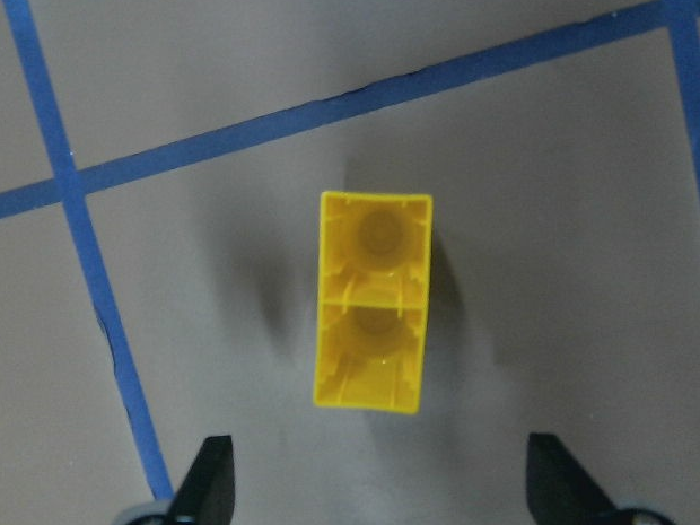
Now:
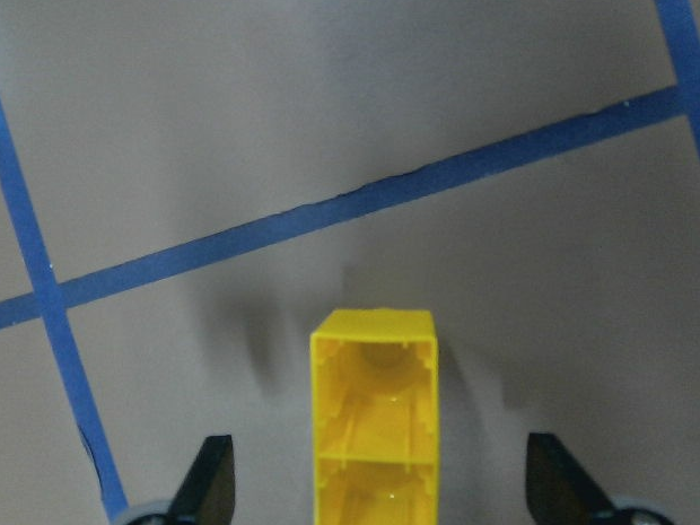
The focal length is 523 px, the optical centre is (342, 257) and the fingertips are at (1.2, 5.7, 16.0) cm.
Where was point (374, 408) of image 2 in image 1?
[371, 281]
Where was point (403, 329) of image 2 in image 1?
[402, 195]
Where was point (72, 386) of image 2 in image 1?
[90, 269]
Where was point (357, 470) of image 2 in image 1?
[353, 335]
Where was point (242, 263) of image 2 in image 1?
[253, 155]
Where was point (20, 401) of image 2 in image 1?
[41, 281]
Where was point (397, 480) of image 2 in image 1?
[388, 349]
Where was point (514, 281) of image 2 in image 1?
[501, 177]
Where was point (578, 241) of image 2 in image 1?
[562, 142]
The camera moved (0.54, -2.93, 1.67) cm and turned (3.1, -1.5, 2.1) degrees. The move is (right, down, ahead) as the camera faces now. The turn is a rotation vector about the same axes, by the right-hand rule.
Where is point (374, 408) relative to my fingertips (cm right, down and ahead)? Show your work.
Same point in image 1: (371, 281)
Lens distortion: small
With the camera's turn undone = (371, 281) rotated by (-3.1, 1.5, -2.1) degrees = (386, 308)
Parallax in y = 308 - 408 = -100 px
Pixels from centre = 308 - 257 = 51 px
Depth = (focal length * move down - pixels from centre * move ahead) / parallax = (523 * (-2.93) - 51 * 1.67) / (-100) = (-1532.39 - 85.17) / (-100) = -1617.56 / (-100) = 16.2 cm
Right of the camera = (x - centre x) * depth / focal length = (374 - 342) * 16.2 / 523 = 1.0 cm
Down from the camera = (y - centre y) * depth / focal length = (408 - 257) * 16.2 / 523 = 4.7 cm
Offset = (right, down, depth) - fingertips = (1.0, 4.7, 16.2) - (1.2, 5.7, 16.0) = (-0.2, -1.0, 0.2) cm
Between the fingers? maybe
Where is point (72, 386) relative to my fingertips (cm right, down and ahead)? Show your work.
Same point in image 1: (90, 269)
Lens distortion: small
With the camera's turn undone = (90, 269) rotated by (-3.1, 1.5, -2.1) degrees = (107, 306)
Parallax in y = 306 - 386 = -80 px
Pixels from centre = 306 - 257 = 49 px
Depth = (focal length * move down - pixels from centre * move ahead) / parallax = (523 * (-2.93) - 49 * 1.67) / (-80) = (-1532.39 - 81.83) / (-80) = -1614.22 / (-80) = 20.2 cm
Right of the camera = (x - centre x) * depth / focal length = (72 - 342) * 20.2 / 523 = -10.4 cm
Down from the camera = (y - centre y) * depth / focal length = (386 - 257) * 20.2 / 523 = 5.0 cm
Offset = (right, down, depth) - fingertips = (-10.4, 5.0, 20.2) - (1.2, 5.7, 16.0) = (-11.6, -0.7, 4.2) cm
Between the fingers? no
